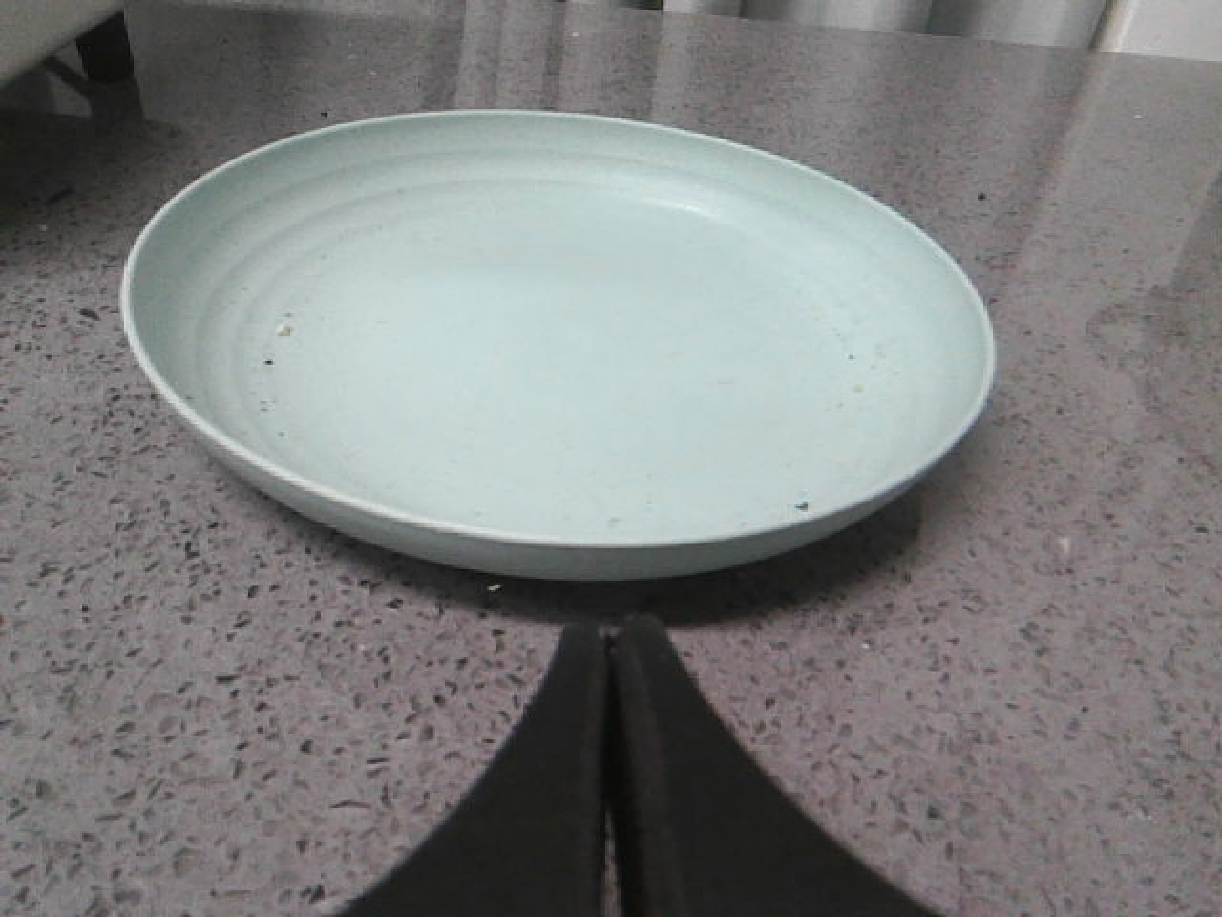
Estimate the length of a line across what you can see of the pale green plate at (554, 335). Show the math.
Real size ≈ 18.1 cm
Edge pixels: (122, 319), (993, 373)
Size in pixels = √((993 - 122)² + (373 - 319)²) = 873 px
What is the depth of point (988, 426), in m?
0.241
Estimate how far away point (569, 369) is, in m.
0.237
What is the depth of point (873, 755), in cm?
15.9
